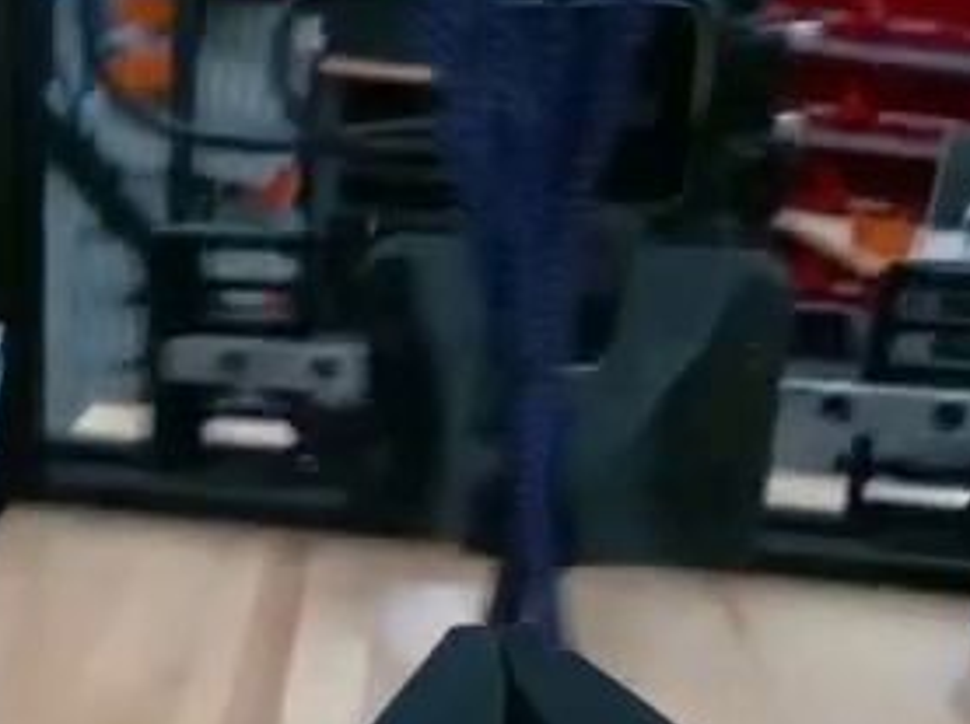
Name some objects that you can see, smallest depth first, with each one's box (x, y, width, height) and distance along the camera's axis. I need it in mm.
red plastic bin: [784, 56, 91, 73]; 3385 mm
red plastic bin: [788, 150, 150, 63]; 3411 mm

